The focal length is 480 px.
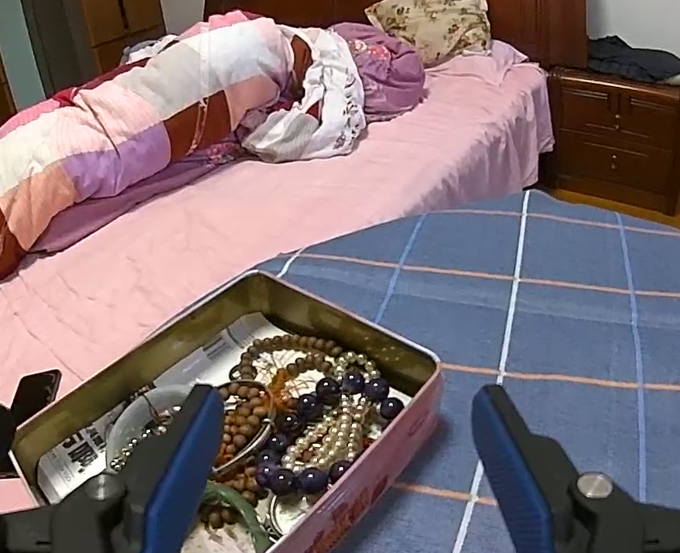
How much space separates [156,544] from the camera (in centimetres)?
6.6

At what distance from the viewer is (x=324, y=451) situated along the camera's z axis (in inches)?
8.90

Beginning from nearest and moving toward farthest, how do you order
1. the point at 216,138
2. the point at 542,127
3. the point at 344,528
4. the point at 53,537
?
1. the point at 53,537
2. the point at 344,528
3. the point at 216,138
4. the point at 542,127

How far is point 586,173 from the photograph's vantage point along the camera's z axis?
1.54 m

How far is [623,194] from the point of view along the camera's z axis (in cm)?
149.2

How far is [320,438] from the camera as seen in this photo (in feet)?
0.78

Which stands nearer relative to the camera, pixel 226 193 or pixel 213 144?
pixel 226 193

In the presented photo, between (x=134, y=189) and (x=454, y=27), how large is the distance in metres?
1.23

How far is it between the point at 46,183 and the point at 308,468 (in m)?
0.84

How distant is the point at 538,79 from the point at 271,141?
98.5 centimetres

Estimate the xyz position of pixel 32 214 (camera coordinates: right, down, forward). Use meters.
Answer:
(-0.591, -0.117, 0.770)

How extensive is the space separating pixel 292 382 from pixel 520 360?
14.4 cm

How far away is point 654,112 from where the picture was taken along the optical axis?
4.171 feet

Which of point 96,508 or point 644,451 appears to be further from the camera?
point 644,451

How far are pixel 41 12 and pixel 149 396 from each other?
3.48 metres

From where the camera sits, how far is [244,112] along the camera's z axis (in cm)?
100.9

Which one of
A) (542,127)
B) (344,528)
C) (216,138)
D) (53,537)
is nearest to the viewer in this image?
(53,537)

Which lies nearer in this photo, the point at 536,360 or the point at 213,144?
the point at 536,360

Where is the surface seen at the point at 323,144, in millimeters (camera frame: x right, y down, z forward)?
(-35, -285, 999)

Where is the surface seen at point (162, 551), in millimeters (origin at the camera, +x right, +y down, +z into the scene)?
(-31, 48, 69)

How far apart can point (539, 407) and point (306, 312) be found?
0.15m

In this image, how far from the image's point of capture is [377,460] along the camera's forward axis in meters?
0.20

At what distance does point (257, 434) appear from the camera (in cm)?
23.8
